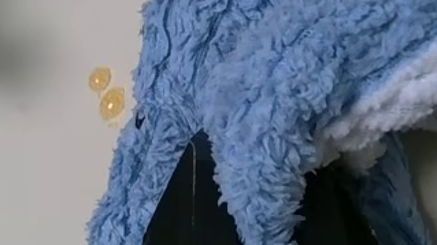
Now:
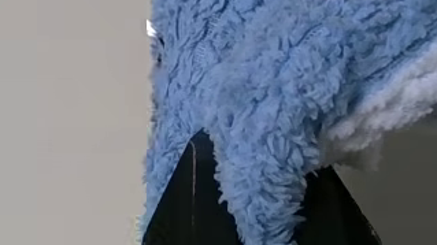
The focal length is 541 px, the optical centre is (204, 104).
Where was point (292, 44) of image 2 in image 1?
moved
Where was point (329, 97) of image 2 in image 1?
moved
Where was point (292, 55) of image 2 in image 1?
moved
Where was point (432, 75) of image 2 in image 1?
moved
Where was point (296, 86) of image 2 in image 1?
moved
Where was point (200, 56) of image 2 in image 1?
moved
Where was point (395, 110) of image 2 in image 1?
moved
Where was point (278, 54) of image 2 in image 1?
moved
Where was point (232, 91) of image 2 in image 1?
moved
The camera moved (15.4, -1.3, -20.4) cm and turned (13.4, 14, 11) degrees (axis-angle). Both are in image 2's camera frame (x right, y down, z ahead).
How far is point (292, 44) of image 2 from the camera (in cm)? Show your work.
Same point in image 1: it moved, so can't triangulate
Depth by eye ≈ 10.0 cm
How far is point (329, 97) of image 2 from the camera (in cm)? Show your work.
Same point in image 1: it moved, so can't triangulate
Depth by eye ≈ 9.6 cm
